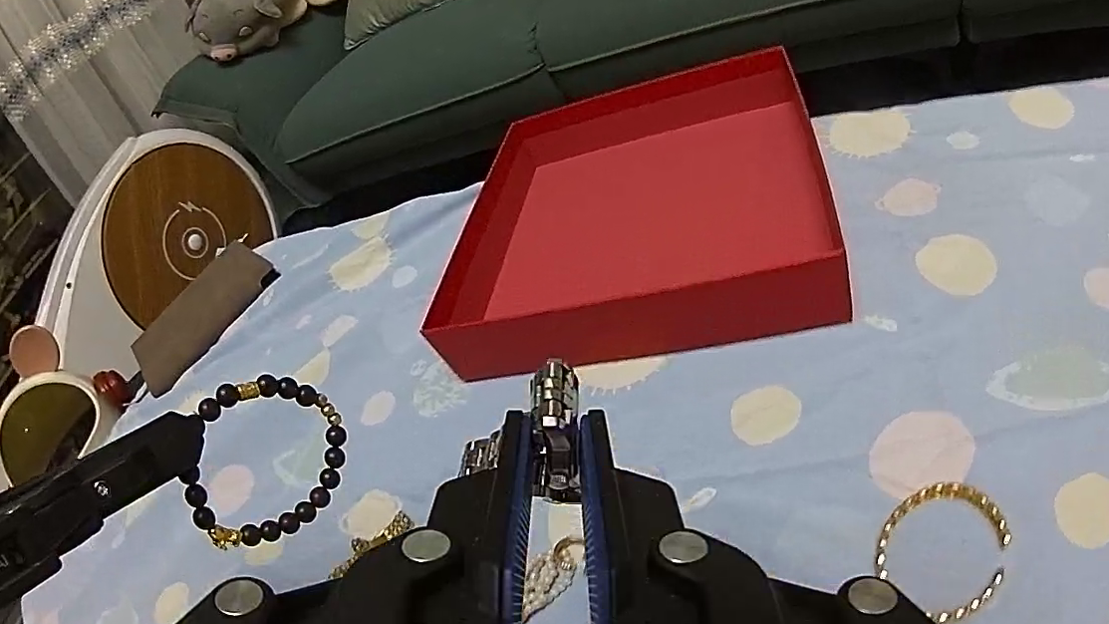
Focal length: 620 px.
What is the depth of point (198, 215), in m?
1.186
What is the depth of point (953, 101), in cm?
36.9
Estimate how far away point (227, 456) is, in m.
0.435
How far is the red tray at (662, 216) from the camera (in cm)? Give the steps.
True size: about 25.4 cm
Edge pixels: (455, 250), (827, 181)
Size in pixels = sqrt((827 - 455)^2 + (250 - 181)^2) = 378 px
Distance = focal length * true size / size in pixels = 620 * 25.4 / 378 = 41.7 cm
